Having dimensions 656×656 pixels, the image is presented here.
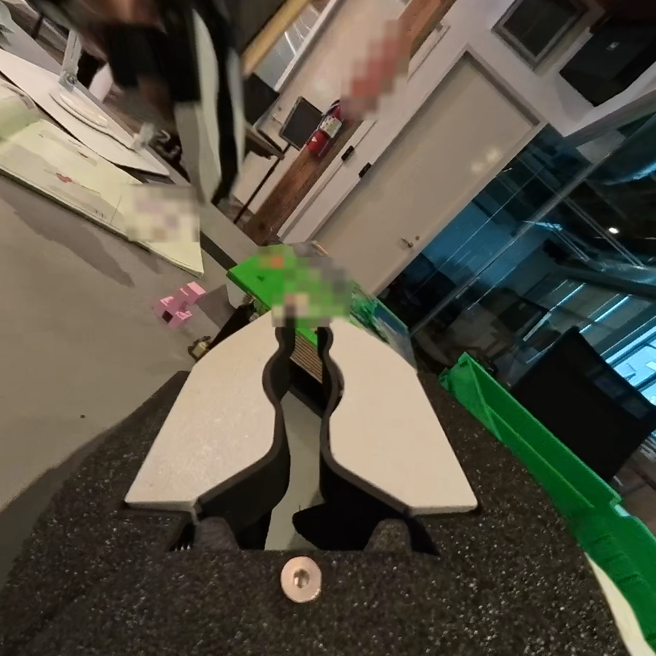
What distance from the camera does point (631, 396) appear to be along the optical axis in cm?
112.2

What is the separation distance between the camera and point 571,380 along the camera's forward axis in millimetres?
1090

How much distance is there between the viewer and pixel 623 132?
2.85 m

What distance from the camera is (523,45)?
3.17 m

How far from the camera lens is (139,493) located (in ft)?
0.20

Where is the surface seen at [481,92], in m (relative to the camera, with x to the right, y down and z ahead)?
(1.378, -2.135, 3.343)

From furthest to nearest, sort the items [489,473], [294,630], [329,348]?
[329,348] → [489,473] → [294,630]

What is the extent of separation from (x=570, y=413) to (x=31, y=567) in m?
1.32

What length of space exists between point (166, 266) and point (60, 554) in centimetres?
33.2

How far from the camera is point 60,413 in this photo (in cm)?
16.3

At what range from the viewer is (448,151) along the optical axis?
3.51 m

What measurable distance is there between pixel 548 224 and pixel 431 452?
4771mm

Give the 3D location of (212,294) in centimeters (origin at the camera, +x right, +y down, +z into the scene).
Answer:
(-12.6, -3.5, 36.8)

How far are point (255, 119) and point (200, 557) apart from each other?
305.3cm

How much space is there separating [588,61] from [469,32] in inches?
38.49

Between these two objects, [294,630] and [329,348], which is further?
[329,348]

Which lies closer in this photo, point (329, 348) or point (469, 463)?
point (469, 463)

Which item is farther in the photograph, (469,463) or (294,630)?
(469,463)

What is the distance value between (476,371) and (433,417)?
1.078 feet

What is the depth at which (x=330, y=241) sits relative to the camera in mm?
3905

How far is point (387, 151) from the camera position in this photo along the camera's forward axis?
359.8 cm

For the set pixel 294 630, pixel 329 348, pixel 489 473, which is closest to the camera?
pixel 294 630

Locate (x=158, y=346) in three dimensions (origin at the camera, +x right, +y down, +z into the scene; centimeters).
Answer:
(-12.6, 1.4, 24.9)
